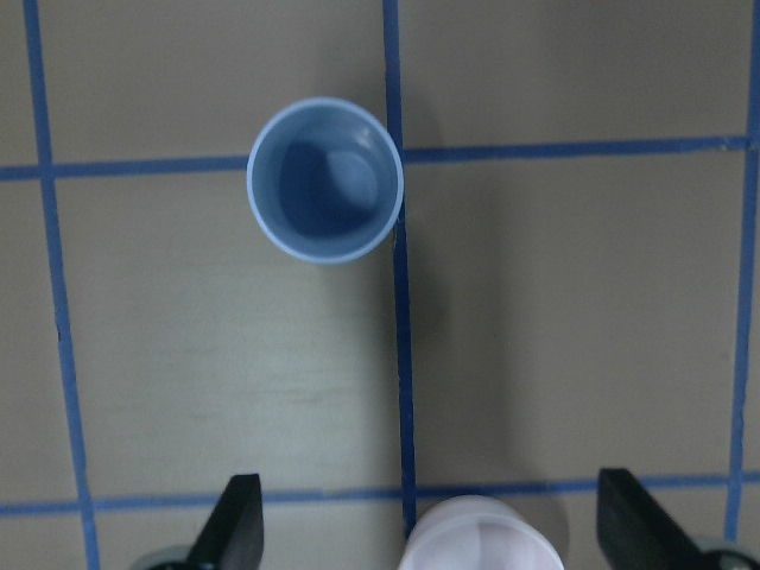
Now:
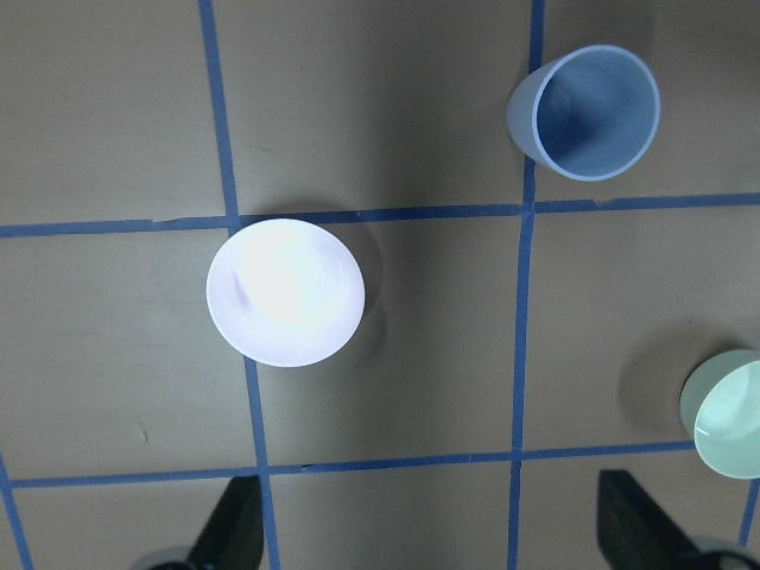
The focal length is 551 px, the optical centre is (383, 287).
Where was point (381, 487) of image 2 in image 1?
out of view
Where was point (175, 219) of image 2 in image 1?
[344, 484]
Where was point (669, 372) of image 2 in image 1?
out of view
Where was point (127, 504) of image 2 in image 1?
out of view
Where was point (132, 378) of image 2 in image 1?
out of view
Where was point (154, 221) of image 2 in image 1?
[322, 486]
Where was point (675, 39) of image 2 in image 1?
out of view
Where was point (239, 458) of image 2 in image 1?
out of view
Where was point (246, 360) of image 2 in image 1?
out of view
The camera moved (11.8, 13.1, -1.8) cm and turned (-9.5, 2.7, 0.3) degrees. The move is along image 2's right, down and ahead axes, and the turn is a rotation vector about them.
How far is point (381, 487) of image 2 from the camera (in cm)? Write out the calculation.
Same point in image 1: out of view, so can't triangulate
Estimated depth ~ 52.5 cm
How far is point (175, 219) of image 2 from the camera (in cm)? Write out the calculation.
Same point in image 1: (344, 484)
Lens distortion: small
Without the rotation = (344, 484) rotated by (9.5, -2.7, -0.3) degrees = (321, 387)
Shift in y = 387 - 219 = 168 px
Pixels from centre = 387 - 287 = 100 px
Depth = (focal length * move down - pixels from centre * move ahead) / shift = (551 * 13.1 - 100 * (-1.8)) / 168 = (7218.1 - (-180)) / 168 = 7398.1 / 168 = 44.0 cm
